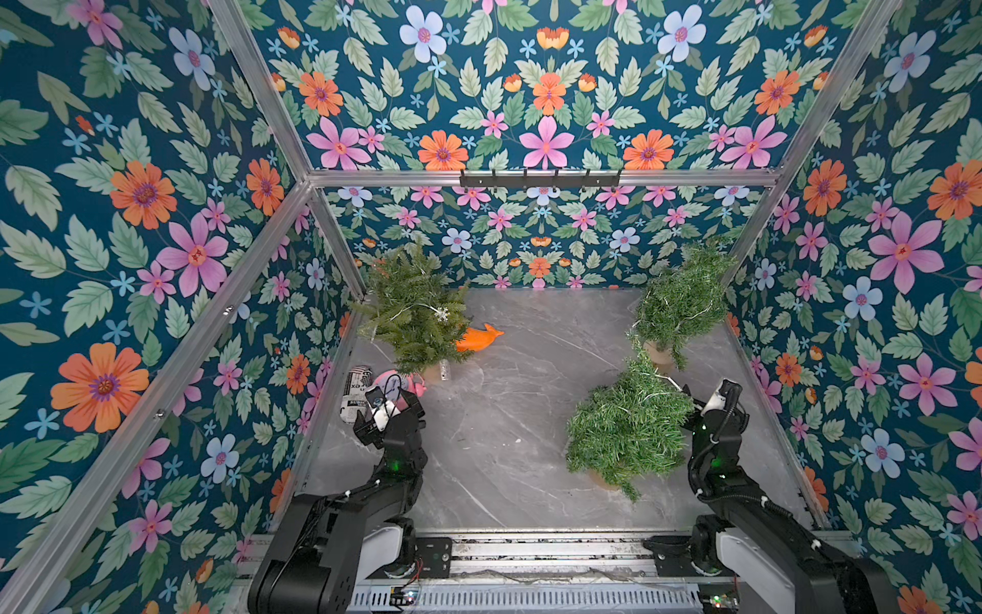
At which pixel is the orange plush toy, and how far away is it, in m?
(474, 339), 1.060 m
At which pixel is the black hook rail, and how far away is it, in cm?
(465, 181), 93.3 cm
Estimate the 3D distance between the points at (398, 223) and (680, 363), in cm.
84.7
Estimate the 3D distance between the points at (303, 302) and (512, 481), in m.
0.702
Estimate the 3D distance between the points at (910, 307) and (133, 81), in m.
1.301
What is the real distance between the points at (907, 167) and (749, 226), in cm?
40.2
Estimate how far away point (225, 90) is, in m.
0.714
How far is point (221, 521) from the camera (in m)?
0.711
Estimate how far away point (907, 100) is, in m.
0.662
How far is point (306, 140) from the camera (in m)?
0.889
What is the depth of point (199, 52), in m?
0.661
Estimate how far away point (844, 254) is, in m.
0.789
